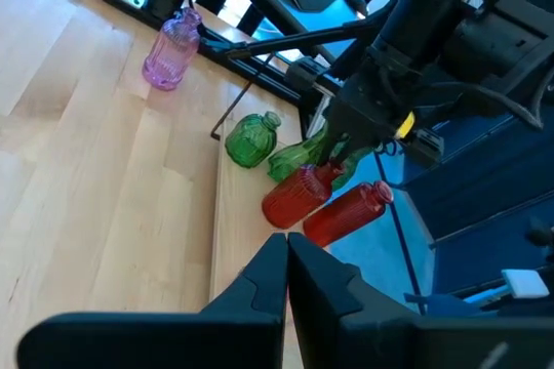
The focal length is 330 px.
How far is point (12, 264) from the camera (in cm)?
31.3
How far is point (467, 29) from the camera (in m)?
0.255
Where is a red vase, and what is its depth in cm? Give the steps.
Location: (356, 209)
Edges: (339, 198), (358, 227)
Size in pixels = sqrt((358 - 339)**2 + (227 - 198)**2) = 35 px
Real size ~ 4.7 cm
Depth = focal length * real size / size in pixels = 330 * 4.7 / 35 = 44.3 cm
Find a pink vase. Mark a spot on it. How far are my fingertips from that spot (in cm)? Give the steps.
Where the fingertips would meet: pixel (284, 245), depth ~ 11.0 cm
Pink vase: pixel (173, 51), depth ~ 51.1 cm
Forward = object depth - fingertip depth = 51.1 - 11.0 = 40.1 cm
Right of the fingertips ~ -13.3 cm
Down from the fingertips ~ -22.9 cm
Distance = sqrt(forward**2 + right**2 + down**2) = sqrt(40.1**2 + (-13.3)**2 + (-22.9)**2) = 48.1 cm
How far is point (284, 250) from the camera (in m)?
0.089
